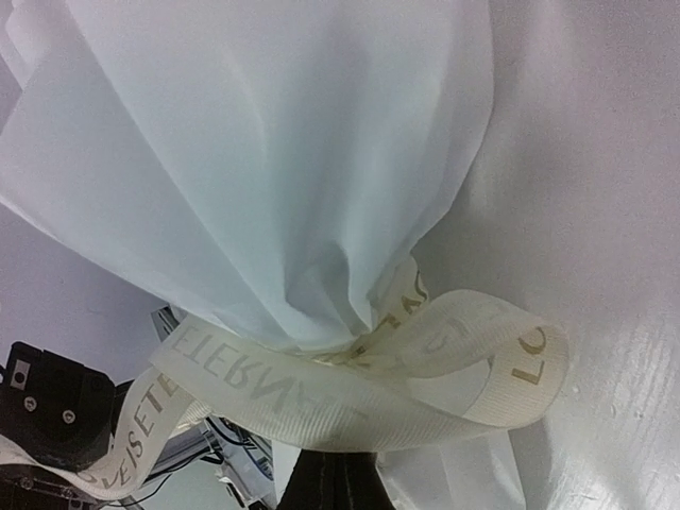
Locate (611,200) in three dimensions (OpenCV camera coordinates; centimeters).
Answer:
(7.0, -1.4, 7.3)

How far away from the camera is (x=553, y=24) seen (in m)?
0.067

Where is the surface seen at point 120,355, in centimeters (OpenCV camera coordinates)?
(-38.6, 18.2, 57.6)

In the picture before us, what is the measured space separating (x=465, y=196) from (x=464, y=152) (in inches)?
0.58

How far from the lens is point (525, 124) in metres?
0.085

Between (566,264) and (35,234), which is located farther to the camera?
(35,234)

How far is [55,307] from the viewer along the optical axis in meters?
0.478

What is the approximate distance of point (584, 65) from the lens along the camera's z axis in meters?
0.066

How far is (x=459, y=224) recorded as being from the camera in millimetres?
113

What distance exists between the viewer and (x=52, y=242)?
1.484ft

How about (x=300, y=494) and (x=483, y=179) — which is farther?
(x=483, y=179)

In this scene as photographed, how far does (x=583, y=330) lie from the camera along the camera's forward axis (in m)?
0.088

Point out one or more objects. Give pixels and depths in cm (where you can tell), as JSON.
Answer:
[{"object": "paper", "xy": [266, 159]}, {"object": "table", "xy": [595, 213], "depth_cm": 7.7}, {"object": "lettered ribbon", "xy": [351, 398]}]

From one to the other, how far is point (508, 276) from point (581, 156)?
44mm

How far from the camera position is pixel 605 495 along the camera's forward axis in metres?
0.090

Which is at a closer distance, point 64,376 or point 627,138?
point 627,138
